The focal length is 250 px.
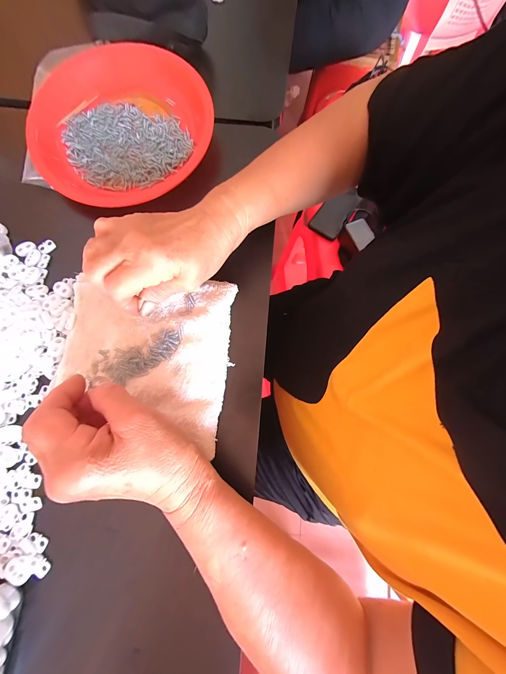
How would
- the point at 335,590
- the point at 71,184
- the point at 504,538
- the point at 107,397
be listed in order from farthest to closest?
the point at 71,184 > the point at 335,590 > the point at 107,397 > the point at 504,538

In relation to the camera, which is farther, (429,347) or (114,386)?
(114,386)

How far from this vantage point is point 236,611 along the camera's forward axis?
184 millimetres

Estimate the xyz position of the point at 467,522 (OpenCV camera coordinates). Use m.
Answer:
(0.121, 0.105, 0.142)

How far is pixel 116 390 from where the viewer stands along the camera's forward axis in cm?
19.1

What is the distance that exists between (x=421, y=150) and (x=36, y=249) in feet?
1.36

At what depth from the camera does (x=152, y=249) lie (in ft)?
0.62

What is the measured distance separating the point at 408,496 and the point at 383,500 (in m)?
0.02

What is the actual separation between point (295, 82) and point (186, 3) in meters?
1.39

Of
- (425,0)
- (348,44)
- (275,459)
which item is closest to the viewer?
(275,459)

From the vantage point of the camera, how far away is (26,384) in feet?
0.87

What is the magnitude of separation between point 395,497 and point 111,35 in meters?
0.63

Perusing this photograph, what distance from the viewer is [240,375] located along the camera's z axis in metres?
0.27

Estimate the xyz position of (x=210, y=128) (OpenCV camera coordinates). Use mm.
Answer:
(-54, -264, 318)

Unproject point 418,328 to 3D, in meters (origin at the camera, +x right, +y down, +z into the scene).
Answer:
(0.116, -0.006, 0.177)

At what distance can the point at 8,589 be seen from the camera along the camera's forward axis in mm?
218

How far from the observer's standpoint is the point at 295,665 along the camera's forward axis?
0.17m

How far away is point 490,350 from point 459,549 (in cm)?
11.3

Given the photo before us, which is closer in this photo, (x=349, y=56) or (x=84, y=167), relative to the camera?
(x=84, y=167)

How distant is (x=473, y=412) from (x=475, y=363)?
28 millimetres

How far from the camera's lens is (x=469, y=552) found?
0.14 metres

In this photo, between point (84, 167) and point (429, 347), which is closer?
point (429, 347)

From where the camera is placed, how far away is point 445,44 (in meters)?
1.04
